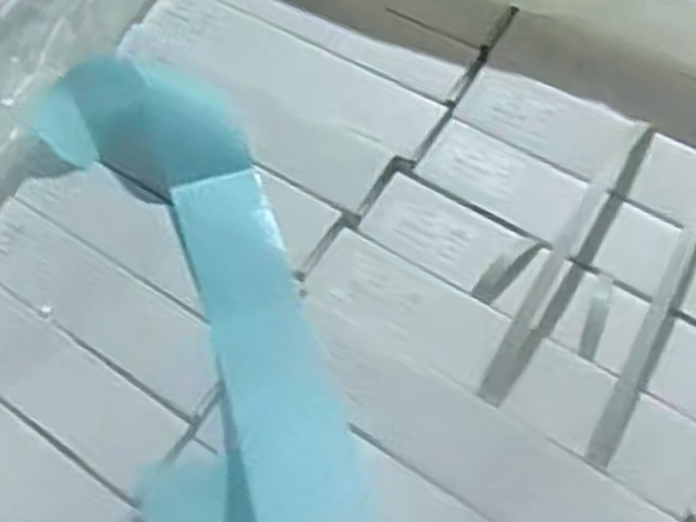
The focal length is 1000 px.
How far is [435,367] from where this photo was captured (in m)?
0.737

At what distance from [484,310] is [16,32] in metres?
0.484

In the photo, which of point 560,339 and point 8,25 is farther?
point 8,25

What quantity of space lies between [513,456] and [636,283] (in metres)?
0.164

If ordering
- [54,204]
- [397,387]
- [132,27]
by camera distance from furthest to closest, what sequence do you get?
1. [132,27]
2. [54,204]
3. [397,387]

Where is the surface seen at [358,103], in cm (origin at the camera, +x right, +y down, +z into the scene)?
(0.9, -13.7, 86.5)

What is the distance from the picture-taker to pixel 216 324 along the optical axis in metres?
0.774

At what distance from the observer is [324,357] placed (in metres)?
0.744

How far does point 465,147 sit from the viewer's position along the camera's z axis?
83.4 cm

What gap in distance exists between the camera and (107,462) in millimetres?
733

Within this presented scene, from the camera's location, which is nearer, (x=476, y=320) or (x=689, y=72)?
(x=476, y=320)

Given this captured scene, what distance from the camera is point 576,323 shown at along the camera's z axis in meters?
0.749

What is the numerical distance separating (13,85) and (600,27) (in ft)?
1.706

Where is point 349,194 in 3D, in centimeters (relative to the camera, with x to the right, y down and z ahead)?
(0.1, -5.5, 82.3)

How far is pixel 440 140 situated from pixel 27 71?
371 millimetres

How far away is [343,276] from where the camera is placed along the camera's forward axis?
785mm

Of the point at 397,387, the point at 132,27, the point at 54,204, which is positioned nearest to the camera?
the point at 397,387

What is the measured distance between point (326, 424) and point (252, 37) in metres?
0.382

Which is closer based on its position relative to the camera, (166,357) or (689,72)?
(166,357)

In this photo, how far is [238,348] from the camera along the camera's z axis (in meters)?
0.759

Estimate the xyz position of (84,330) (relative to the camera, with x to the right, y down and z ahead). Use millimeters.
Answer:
(-204, 53, 783)

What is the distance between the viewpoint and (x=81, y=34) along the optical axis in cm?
90.5

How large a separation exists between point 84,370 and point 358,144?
0.286 meters
